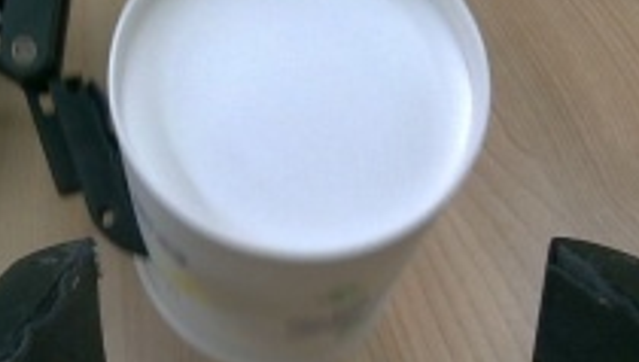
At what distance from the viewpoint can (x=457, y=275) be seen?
22.8cm

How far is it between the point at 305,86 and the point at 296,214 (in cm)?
2.1

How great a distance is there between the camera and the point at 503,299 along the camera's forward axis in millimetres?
219

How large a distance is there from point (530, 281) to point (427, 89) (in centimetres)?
13.5

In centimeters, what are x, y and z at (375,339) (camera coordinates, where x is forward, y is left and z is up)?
(21.9, -1.8, -5.3)

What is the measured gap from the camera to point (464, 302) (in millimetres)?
221

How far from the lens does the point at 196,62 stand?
10.4cm

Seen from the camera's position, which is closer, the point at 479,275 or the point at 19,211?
the point at 479,275

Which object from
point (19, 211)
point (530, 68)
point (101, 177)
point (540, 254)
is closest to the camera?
point (101, 177)

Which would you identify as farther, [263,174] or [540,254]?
[540,254]

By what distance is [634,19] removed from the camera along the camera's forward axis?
0.285 meters

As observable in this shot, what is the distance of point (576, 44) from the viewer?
0.284 m

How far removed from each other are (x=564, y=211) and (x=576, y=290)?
15.5cm

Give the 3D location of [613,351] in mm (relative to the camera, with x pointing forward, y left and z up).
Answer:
(81, -35, -21)

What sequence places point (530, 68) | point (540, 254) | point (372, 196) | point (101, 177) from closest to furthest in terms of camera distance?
1. point (372, 196)
2. point (101, 177)
3. point (540, 254)
4. point (530, 68)

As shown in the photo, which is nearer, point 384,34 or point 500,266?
point 384,34

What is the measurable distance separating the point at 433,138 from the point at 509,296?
13.2 centimetres

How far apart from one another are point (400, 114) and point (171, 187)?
0.036 metres

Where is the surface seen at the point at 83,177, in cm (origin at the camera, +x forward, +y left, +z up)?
(13.1, 4.8, 0.1)

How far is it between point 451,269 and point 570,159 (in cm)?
6.1

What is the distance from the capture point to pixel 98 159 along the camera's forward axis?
132 mm

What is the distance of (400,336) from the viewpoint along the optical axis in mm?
218

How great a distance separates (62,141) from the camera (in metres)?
0.134
